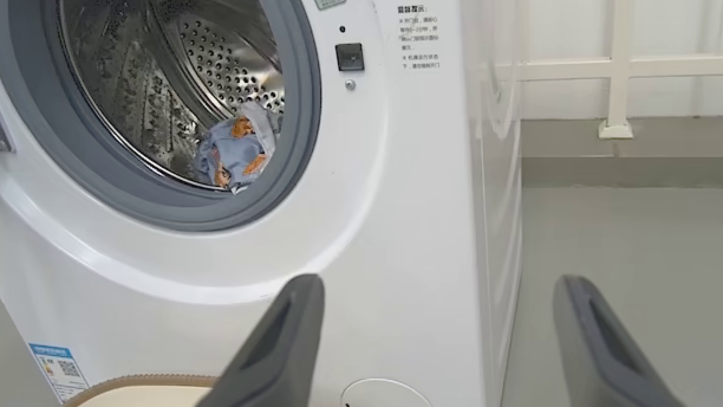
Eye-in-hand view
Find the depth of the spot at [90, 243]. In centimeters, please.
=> Depth: 64.5 centimeters.
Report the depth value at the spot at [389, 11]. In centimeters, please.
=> The spot at [389, 11] sits about 41.4 centimeters away.
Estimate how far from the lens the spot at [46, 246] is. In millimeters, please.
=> About 644 millimeters.
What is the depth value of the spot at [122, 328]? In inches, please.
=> About 26.5 inches from the camera.
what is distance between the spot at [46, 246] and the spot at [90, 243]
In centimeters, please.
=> It comes to 4.5 centimeters.
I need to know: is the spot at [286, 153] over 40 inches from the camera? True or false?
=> False
